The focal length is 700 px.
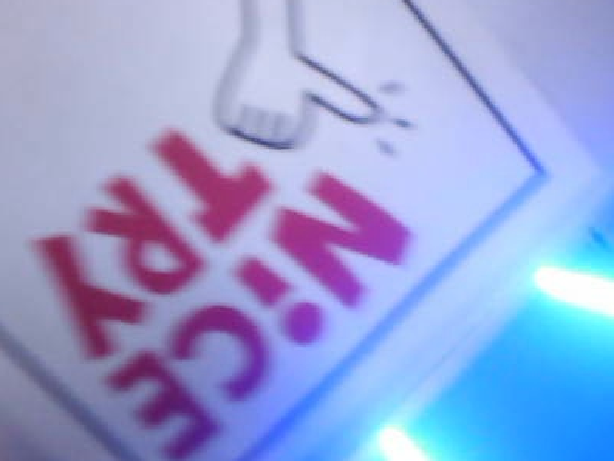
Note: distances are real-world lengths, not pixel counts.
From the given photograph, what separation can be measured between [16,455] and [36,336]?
3.2 centimetres

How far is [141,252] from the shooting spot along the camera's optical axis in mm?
147

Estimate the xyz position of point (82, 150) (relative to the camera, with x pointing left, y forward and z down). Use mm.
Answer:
(44, 140, -15)

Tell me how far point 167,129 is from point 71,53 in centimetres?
2.2

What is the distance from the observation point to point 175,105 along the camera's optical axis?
14.3 centimetres

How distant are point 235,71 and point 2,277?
0.06 metres

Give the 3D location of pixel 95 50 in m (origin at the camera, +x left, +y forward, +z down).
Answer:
(0.040, 0.136, -0.034)

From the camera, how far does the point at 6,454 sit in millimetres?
157

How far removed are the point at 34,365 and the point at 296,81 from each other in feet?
0.26

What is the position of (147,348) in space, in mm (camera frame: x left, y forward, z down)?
(34, 152, 26)

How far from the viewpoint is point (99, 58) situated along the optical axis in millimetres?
137

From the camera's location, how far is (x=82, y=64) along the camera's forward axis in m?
0.14

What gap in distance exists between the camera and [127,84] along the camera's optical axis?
0.14 metres

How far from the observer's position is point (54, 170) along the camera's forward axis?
13.9 centimetres

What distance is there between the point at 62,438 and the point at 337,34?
10.5 centimetres

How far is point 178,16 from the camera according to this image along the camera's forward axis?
5.52 inches

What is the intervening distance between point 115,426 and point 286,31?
0.303 feet

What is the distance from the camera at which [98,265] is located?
5.73 inches
